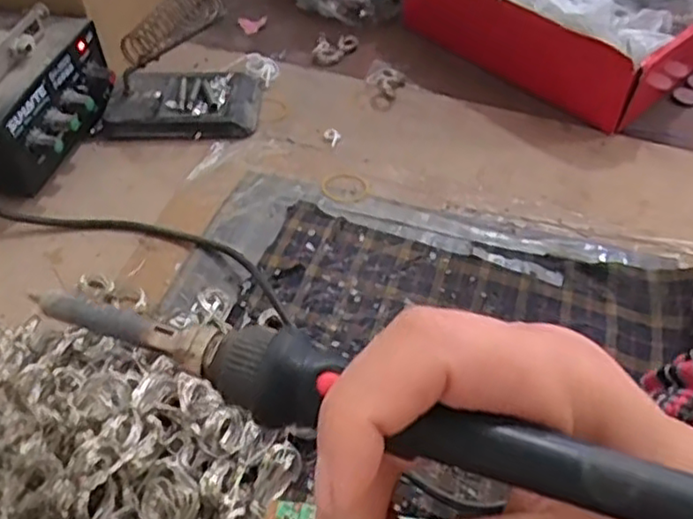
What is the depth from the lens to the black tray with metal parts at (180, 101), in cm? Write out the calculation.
Opposite edges: (106, 105), (261, 105)
True size parallel to the image plane ≈ 11.4 cm
Size in pixels = 261 − 106 = 155 px
Focal length ≈ 670 px
Distance = focal length × true size / size in pixels = 670 × 11.4 / 155 = 49.3 cm
